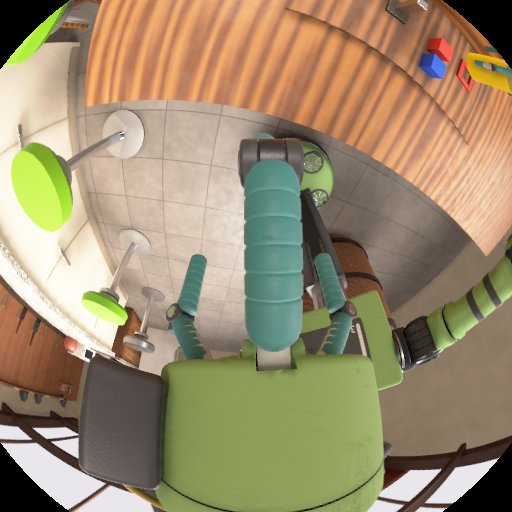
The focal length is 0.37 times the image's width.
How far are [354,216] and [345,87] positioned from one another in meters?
1.383

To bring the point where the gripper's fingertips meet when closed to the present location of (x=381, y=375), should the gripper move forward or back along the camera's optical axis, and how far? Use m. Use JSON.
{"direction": "forward", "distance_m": 0.132}

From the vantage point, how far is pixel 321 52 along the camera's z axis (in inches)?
8.72

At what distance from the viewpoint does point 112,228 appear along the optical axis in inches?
60.63

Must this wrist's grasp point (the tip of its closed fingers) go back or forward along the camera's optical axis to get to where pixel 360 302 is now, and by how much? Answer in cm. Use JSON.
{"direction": "forward", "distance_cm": 25.1}

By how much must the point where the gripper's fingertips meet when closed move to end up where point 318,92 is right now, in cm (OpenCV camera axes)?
(13.6, -34.6, 16.9)

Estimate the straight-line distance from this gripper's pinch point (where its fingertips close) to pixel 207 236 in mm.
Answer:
1604

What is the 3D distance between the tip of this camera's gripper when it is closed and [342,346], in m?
0.091

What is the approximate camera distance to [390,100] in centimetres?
27.6

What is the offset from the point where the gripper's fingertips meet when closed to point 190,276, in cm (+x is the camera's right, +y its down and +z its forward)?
(-5.1, 3.3, 0.0)

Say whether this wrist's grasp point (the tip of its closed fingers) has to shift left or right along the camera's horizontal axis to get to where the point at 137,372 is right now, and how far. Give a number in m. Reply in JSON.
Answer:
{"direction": "left", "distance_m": 0.034}

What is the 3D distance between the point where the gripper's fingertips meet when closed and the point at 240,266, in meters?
1.859

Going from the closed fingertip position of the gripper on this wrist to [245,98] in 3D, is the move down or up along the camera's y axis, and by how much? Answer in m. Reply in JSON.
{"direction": "up", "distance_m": 0.327}

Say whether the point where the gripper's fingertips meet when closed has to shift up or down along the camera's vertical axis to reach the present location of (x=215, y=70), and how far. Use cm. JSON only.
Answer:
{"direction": "up", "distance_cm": 37.7}

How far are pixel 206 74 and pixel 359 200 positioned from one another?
146.6 cm

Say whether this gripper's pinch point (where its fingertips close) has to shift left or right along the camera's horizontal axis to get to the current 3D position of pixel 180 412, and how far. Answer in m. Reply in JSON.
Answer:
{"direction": "left", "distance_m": 0.022}

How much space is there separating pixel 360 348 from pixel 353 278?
102.2 centimetres

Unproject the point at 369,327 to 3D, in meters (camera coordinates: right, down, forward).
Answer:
(0.241, 0.152, 0.336)

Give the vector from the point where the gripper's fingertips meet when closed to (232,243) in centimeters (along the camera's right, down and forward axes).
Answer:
(-21.9, -9.6, 160.4)

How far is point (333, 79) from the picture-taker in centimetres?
26.9
